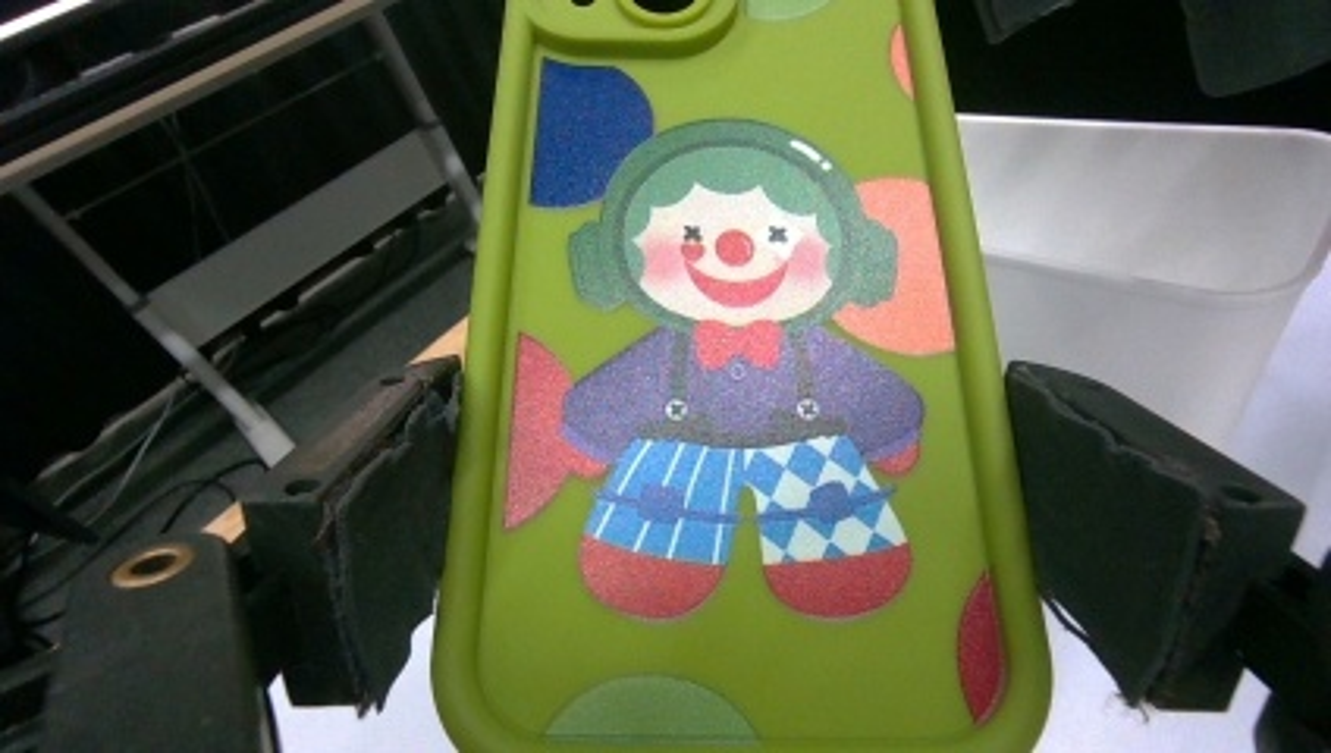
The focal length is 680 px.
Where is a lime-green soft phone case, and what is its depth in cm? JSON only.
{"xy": [736, 575], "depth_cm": 8.1}
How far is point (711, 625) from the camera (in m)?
0.079
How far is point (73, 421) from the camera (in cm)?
172.9
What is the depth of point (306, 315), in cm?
197.1
